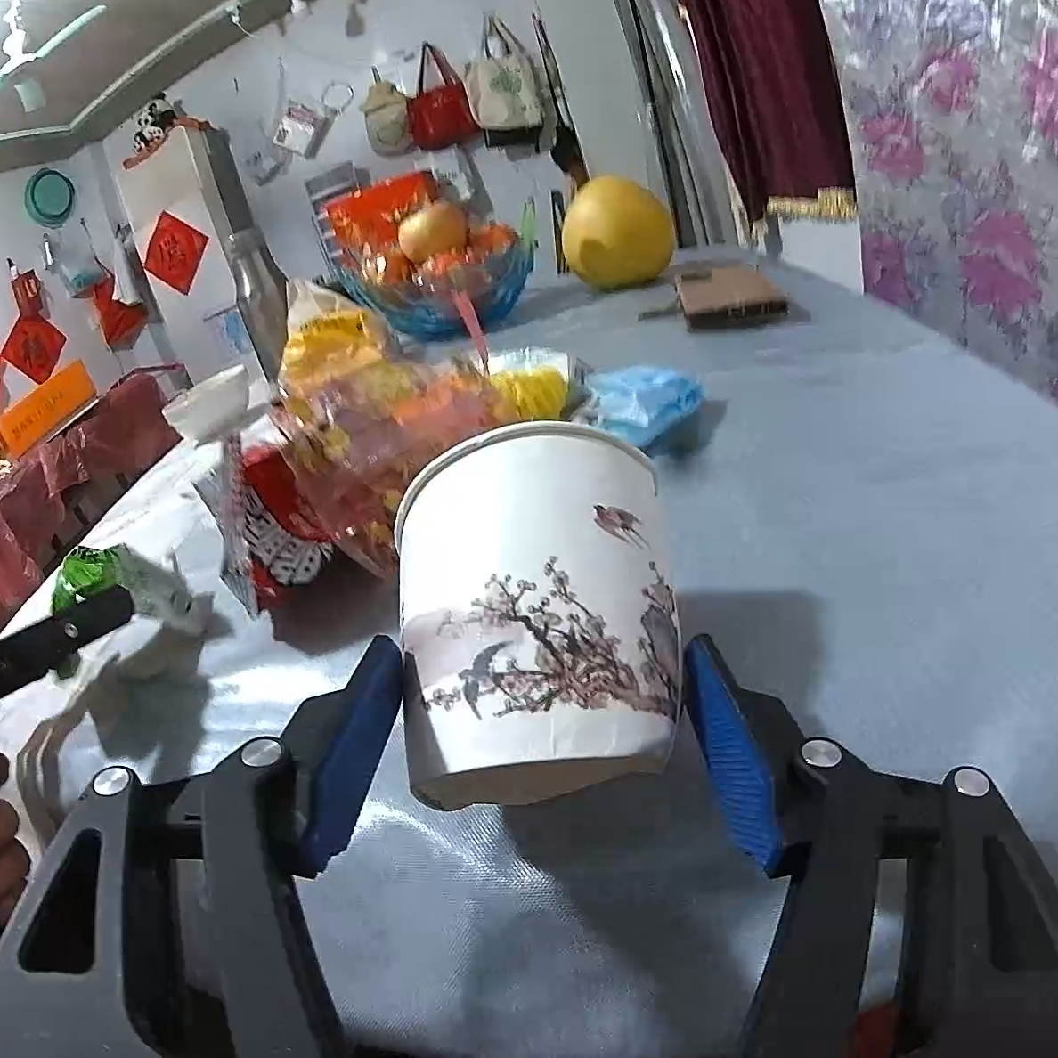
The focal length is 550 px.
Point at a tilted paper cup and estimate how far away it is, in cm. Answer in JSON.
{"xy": [532, 604], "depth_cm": 10.0}
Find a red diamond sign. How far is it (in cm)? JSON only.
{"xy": [173, 249], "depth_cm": 193.5}
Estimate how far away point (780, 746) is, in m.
0.074
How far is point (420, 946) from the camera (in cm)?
10.3
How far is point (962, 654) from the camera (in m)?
0.118
